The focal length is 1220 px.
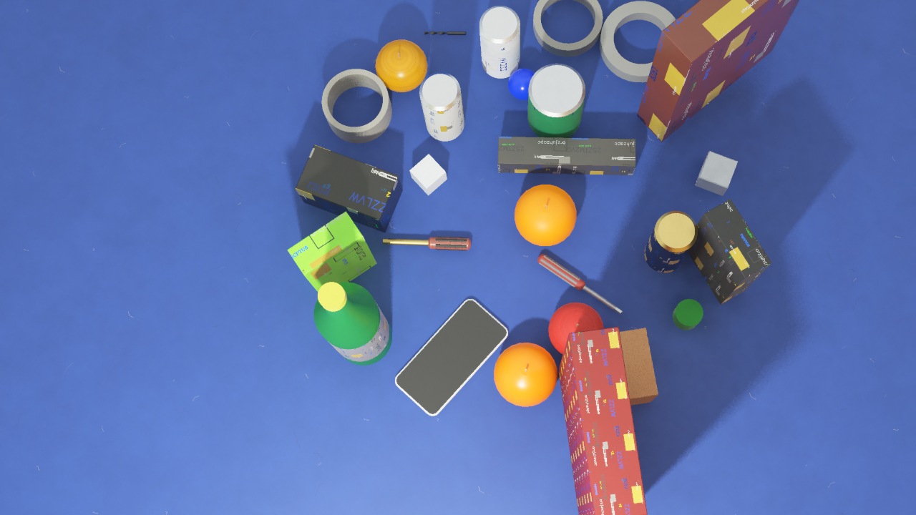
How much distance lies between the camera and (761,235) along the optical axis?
1.65 metres

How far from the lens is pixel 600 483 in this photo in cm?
127.0

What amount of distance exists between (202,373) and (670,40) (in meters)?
0.75

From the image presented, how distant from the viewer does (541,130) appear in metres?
1.65

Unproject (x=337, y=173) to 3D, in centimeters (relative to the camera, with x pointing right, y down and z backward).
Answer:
(-15.9, -11.1, -161.5)

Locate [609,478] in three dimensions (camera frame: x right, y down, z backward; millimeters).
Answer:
(157, 229, -1271)

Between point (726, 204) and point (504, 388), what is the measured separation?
1.181 ft

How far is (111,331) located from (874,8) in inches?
45.02

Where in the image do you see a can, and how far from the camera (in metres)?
(670, 241), 1.512 metres

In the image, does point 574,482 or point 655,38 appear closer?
point 574,482

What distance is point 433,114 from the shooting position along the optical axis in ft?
5.21

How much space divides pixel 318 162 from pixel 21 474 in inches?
22.43

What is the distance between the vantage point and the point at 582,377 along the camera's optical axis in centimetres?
129.5

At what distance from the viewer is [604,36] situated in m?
1.69

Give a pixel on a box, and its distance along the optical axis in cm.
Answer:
(333, 253), 150.1 cm

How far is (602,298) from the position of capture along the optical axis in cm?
162.5

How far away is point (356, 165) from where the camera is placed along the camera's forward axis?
1616 mm

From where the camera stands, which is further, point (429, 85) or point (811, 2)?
point (811, 2)
